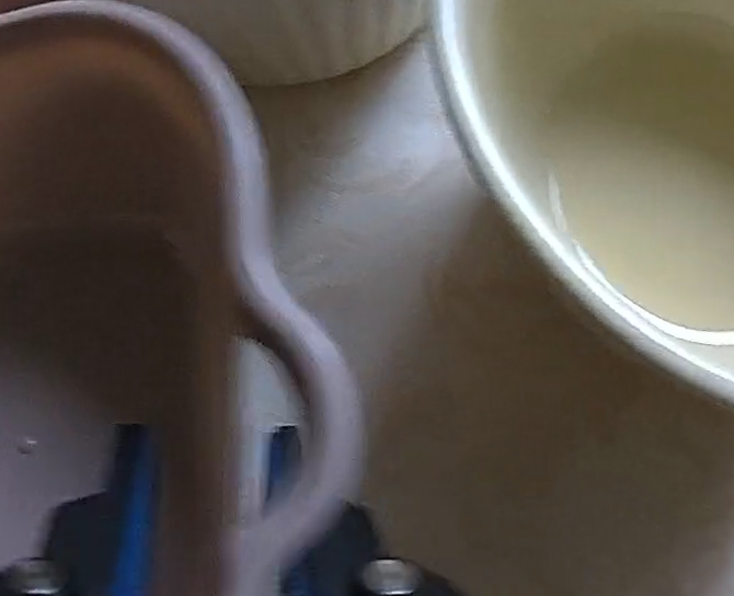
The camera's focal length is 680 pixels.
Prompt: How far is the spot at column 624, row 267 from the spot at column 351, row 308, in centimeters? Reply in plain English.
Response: The 3D distance between the spot at column 624, row 267 and the spot at column 351, row 308 comes to 5.9cm.

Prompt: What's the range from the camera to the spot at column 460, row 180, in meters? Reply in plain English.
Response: In this image, the depth of the spot at column 460, row 180 is roughly 0.144m.

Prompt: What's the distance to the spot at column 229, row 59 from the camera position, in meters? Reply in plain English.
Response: The spot at column 229, row 59 is at a depth of 0.137m.

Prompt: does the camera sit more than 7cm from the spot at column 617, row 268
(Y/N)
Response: Y

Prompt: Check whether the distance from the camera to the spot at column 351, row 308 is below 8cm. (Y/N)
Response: N

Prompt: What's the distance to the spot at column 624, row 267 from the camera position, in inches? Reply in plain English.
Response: Measured from the camera, the spot at column 624, row 267 is 5.3in away.

